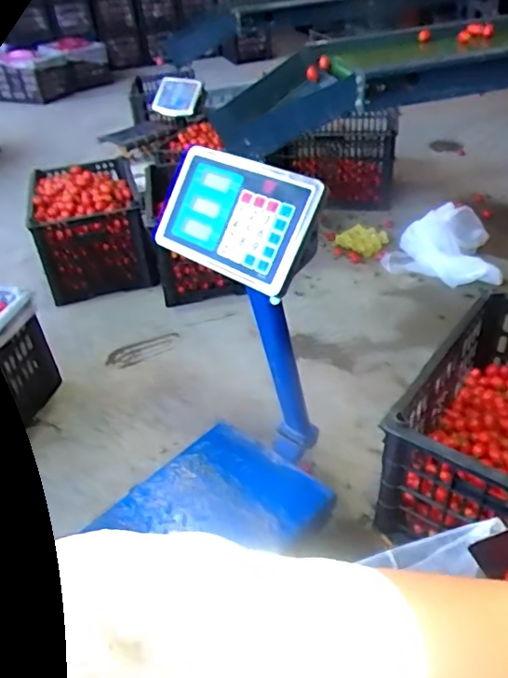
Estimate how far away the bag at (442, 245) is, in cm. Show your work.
Opposite edges: (384, 269), (500, 269)
Real size ≈ 36.9 cm
Size in the image = 500 − 384 = 116 px
Focal length ≈ 540 px
Depth = focal length × real size / size in the image = 540 × 36.9 / 116 = 171.8 cm
